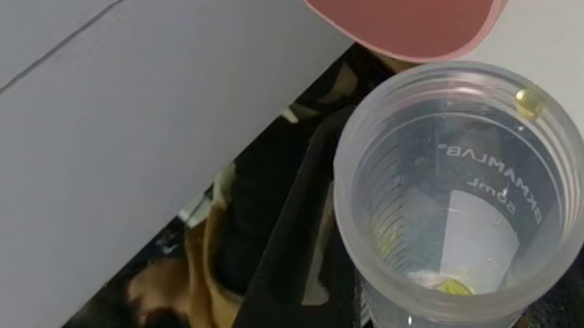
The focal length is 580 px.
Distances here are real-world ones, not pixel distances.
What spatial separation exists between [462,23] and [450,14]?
0.013 m

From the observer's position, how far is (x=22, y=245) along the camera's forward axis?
472 mm

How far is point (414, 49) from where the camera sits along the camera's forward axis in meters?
0.229

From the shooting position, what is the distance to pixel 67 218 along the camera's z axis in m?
0.493

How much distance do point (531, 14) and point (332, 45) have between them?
37.3 centimetres

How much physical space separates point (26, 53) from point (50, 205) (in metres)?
0.149

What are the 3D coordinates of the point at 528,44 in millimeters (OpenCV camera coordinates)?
(129, -66, 296)

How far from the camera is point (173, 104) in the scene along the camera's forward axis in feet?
1.631

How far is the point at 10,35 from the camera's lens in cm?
33.8

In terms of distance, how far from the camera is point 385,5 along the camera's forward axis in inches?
9.83

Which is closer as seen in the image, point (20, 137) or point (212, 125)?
point (20, 137)

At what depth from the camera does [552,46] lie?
0.929 feet

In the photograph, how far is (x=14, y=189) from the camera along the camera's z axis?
428 millimetres

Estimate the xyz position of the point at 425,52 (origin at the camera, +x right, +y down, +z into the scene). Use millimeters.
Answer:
(53, -44, 221)

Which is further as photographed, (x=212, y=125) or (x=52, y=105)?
(x=212, y=125)

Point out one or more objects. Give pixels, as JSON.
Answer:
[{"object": "near-empty yellow tube", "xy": [459, 213]}]

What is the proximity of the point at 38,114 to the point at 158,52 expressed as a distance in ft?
0.304
